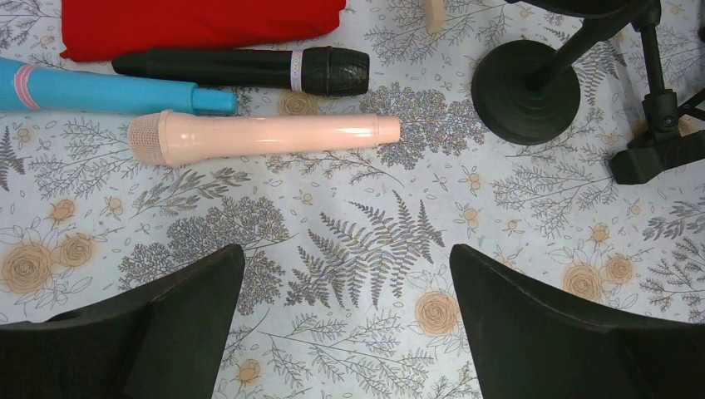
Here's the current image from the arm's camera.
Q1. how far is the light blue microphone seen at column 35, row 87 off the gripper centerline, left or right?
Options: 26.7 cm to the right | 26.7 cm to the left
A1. 26.7 cm to the left

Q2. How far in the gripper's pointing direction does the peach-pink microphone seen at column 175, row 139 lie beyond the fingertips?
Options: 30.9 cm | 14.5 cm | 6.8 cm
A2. 14.5 cm

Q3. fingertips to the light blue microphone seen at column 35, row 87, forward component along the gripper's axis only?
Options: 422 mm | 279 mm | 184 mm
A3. 184 mm

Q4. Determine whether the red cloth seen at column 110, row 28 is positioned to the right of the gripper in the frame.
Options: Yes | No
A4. No

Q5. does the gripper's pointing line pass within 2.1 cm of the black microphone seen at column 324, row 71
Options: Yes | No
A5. No

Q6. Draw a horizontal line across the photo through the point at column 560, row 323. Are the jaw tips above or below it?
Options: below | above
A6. above

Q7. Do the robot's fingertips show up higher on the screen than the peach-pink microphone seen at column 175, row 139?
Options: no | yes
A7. no

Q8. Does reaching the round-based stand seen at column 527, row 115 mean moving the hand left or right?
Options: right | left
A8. right

